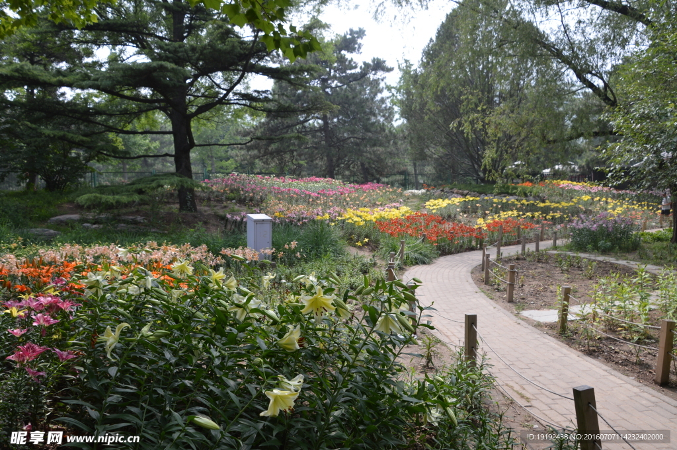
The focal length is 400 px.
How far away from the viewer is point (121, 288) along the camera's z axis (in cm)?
225

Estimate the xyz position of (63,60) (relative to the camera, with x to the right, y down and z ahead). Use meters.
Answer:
(-10.35, -6.21, 14.96)

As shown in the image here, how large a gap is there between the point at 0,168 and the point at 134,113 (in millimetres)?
5844

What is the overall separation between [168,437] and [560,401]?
3.23 m

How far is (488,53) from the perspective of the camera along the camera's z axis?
34.3ft

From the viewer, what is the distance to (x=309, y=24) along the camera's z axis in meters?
10.1

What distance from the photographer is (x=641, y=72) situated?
7.84 metres

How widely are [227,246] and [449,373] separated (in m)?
5.71

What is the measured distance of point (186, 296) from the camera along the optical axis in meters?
2.06

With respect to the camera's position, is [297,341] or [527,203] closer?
[297,341]

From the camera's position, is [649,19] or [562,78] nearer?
[649,19]

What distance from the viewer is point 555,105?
10.5 m

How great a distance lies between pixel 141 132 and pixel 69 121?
1.71 meters

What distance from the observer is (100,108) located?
10258 millimetres

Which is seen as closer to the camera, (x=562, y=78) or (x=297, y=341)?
(x=297, y=341)

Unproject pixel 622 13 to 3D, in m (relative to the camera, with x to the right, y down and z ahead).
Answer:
(6.79, -5.06, 9.48)

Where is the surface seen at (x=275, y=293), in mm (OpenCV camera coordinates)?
(-808, 871, 5078)

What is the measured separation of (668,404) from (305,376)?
3360 millimetres

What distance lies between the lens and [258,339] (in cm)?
182

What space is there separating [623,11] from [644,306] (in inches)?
323

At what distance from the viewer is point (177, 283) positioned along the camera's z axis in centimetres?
244

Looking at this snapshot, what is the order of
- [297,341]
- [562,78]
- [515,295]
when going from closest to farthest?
[297,341] < [515,295] < [562,78]

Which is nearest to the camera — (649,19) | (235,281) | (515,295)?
(235,281)
